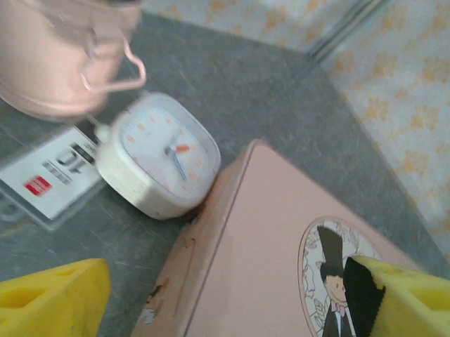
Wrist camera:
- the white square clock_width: 90 mm
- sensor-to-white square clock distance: 219 mm
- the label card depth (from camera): 192 mm
